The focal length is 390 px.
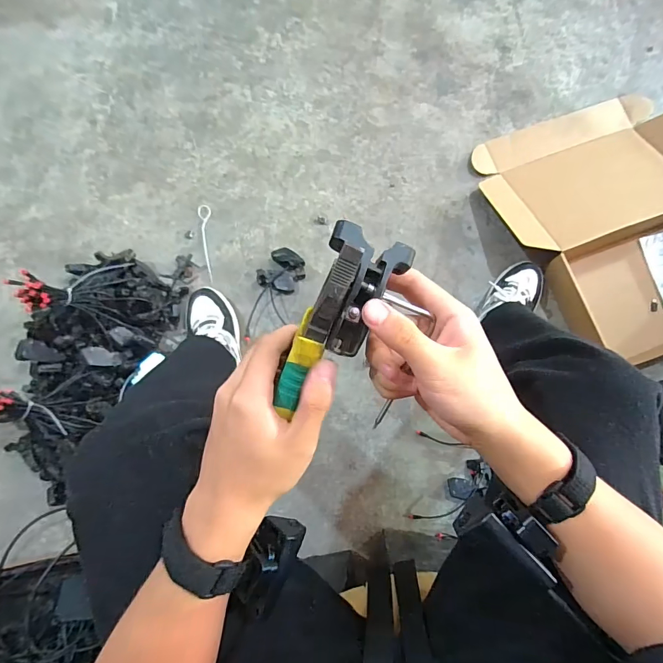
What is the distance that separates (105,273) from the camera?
0.853m

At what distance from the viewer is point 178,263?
0.925 m

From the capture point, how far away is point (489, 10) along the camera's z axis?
1024 millimetres

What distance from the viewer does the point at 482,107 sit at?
96.1 centimetres

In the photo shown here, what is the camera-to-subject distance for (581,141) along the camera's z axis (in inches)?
36.59

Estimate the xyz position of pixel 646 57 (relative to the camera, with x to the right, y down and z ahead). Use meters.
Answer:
(0.796, -0.678, 0.971)

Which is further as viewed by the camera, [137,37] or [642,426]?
[137,37]

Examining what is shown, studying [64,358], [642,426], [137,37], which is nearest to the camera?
[642,426]

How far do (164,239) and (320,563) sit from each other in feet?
2.663

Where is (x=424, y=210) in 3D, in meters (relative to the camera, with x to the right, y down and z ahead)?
(0.222, -0.271, 0.913)

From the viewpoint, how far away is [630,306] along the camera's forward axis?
2.734 feet

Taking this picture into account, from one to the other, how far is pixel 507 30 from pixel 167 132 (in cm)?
86.6

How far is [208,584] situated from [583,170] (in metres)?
1.102

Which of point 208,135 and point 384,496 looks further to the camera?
point 208,135

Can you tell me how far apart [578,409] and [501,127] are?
86.7 cm

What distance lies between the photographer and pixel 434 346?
0.222 meters

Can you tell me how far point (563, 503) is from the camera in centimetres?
22.7

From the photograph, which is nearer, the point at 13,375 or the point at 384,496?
the point at 384,496

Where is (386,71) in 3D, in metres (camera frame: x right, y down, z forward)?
(0.145, -0.618, 1.009)

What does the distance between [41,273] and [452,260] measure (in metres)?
0.919

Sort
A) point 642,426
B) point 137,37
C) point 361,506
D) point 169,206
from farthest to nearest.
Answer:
point 137,37
point 169,206
point 361,506
point 642,426

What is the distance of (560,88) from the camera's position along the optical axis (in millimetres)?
966

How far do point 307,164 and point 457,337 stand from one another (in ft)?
2.737
